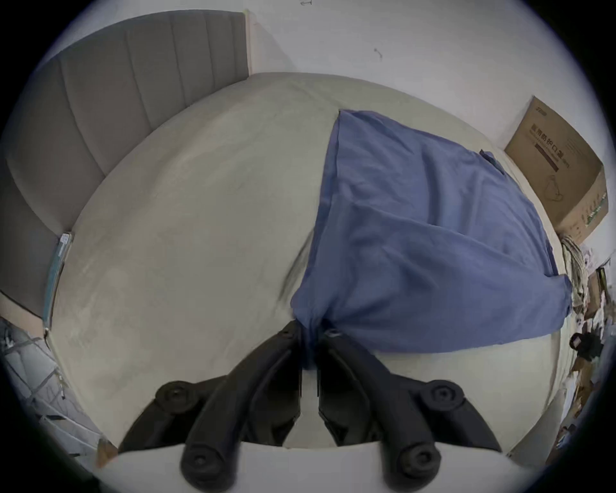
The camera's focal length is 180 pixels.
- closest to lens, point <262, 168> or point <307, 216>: Point <307, 216>
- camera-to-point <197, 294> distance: 4.5 inches
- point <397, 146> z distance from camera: 8.6 inches
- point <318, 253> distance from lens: 5.4 inches
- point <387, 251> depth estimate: 5.5 inches
